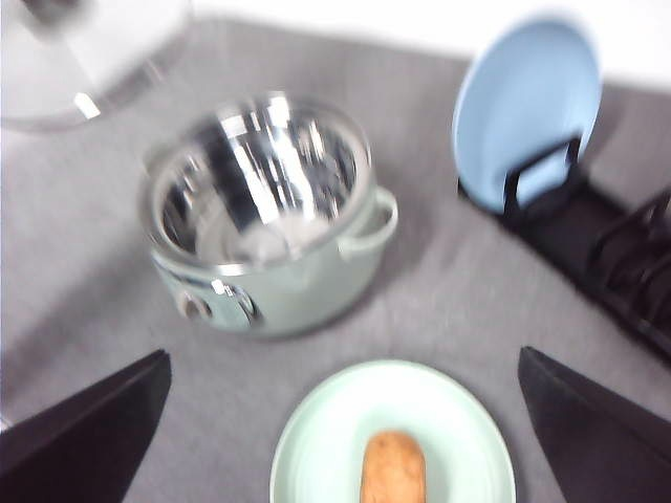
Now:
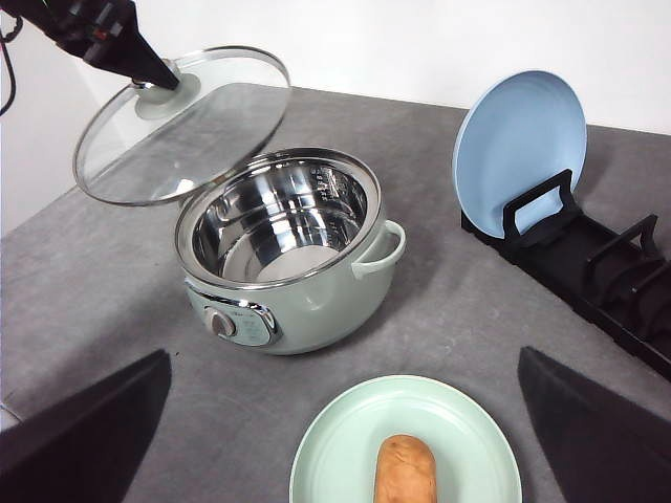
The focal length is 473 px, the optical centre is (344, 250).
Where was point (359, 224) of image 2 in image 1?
[347, 193]
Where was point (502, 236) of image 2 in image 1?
[502, 209]
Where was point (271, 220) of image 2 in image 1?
[249, 184]
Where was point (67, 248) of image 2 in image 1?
[26, 208]
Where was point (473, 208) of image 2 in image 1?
[472, 174]
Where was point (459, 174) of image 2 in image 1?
[460, 139]
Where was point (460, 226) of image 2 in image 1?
[457, 193]
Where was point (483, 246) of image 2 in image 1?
[481, 215]
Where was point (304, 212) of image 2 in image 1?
[286, 176]
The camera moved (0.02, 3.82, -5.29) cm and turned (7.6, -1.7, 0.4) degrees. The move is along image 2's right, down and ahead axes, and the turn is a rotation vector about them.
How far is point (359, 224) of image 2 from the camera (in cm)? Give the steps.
Match in image 1: (347, 193)
Lens distortion: small
With the camera's turn undone = (347, 193) rotated by (-7.6, 1.7, -0.4) degrees = (361, 256)
Shift in y = 256 - 224 = 32 px
Pixels from centre = 256 - 250 = 6 px
Depth = (focal length * move down - pixels from centre * move ahead) / shift = (473 * 3.82 - 6 * (-5.29)) / 32 = (1806.86 - (-31.74)) / 32 = 1838.6 / 32 = 57.5 cm
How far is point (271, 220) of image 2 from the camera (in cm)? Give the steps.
Match in image 1: (249, 184)
Lens distortion: small
With the camera's turn undone = (249, 184) rotated by (-7.6, 1.7, -0.4) degrees = (264, 248)
Shift in y = 248 - 220 = 28 px
Pixels from centre = 248 - 250 = -2 px
Depth = (focal length * move down - pixels from centre * move ahead) / shift = (473 * 3.82 - (-2) * (-5.29)) / 28 = (1806.86 - 10.58) / 28 = 1796.28 / 28 = 64.2 cm
